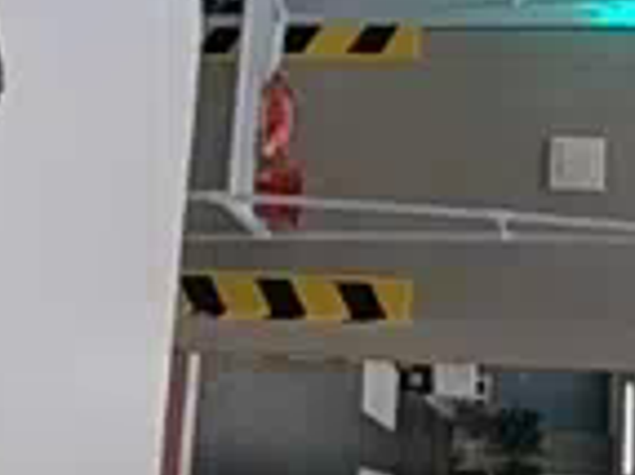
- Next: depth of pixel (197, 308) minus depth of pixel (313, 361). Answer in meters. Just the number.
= -2.63
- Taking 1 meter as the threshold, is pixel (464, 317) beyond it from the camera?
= yes
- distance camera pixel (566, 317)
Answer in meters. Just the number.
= 2.13
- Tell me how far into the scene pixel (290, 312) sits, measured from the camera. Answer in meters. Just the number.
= 2.26
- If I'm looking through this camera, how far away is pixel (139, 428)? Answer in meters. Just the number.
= 0.60
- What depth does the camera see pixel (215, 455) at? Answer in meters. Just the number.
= 3.45
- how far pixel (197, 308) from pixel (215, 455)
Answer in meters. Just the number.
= 1.29
